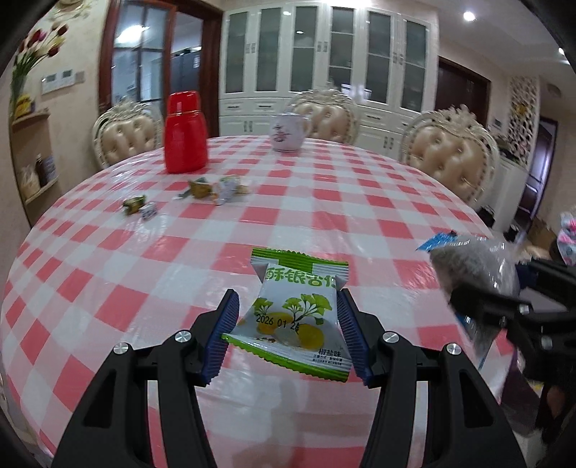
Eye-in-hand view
- Can you tell how far the red flask at (185, 135) is from the camera?
A: 50 centimetres
B: 23 centimetres
- A
- What's farther from the viewpoint: the surface at (196, 132) or the surface at (374, 329)?
A: the surface at (196, 132)
B: the surface at (374, 329)
- A
- The green-and-white packet at (294, 313): more than 5 centimetres from the lens or not?
A: No
B: Yes
- B
- Need depth of the surface at (131, 297) from the camera.
A: 13 centimetres
B: 20 centimetres
- B
- distance from camera to the surface at (377, 166)?
A: 32 centimetres
B: 68 centimetres
C: 99 centimetres
D: 46 centimetres
- B
- Range to the surface at (364, 206)?
A: 27 centimetres
B: 18 centimetres
C: 12 centimetres
D: 41 centimetres
- D
